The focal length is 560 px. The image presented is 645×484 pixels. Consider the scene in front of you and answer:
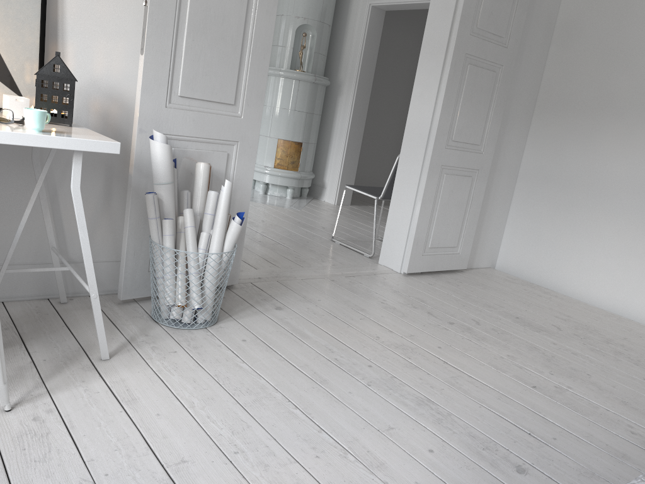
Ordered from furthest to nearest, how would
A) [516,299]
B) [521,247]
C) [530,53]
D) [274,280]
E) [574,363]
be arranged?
1. [521,247]
2. [530,53]
3. [516,299]
4. [274,280]
5. [574,363]

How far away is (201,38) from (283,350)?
1.38 metres

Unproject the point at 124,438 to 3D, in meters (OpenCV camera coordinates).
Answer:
(-0.56, 0.56, 1.57)

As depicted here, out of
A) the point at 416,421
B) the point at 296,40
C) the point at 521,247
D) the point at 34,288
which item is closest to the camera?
the point at 416,421

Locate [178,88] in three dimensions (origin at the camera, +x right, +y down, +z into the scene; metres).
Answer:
(-0.62, -0.65, 2.41)

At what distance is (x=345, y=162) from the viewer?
20.3 ft

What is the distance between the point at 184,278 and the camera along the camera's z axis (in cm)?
237

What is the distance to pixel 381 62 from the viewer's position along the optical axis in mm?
7173

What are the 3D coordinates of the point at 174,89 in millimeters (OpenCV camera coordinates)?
(-636, -644, 2397)

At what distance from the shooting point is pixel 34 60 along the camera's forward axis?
2.09 m

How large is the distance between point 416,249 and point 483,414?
1805 mm

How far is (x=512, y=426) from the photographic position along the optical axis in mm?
2024

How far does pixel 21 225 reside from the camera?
1964 millimetres

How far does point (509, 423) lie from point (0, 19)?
2.35m

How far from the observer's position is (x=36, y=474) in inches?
54.2

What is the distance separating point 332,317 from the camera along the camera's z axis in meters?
2.79

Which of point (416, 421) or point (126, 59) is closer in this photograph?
point (416, 421)

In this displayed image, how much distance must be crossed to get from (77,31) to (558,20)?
3.41 meters

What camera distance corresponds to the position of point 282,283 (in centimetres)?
319

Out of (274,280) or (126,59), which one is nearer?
(126,59)

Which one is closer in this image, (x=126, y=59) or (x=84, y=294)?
(x=126, y=59)

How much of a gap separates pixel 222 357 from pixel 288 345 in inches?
12.8

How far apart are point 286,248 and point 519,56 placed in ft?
7.07
